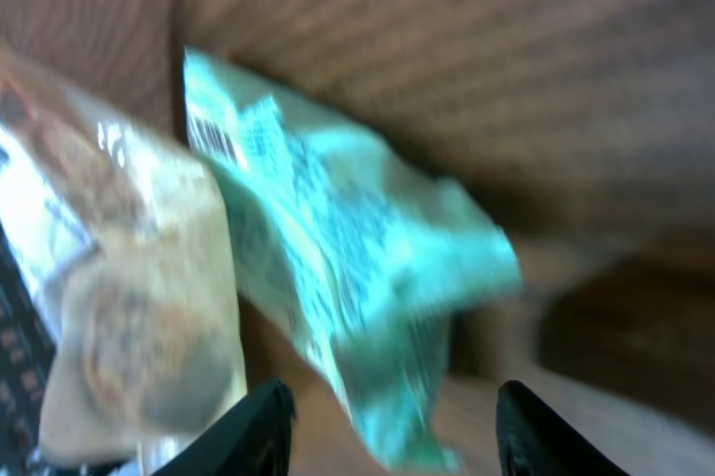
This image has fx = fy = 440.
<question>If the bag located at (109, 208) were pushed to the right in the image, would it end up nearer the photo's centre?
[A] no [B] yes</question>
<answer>B</answer>
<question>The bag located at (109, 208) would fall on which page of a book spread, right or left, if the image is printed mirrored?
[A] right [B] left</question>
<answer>A</answer>
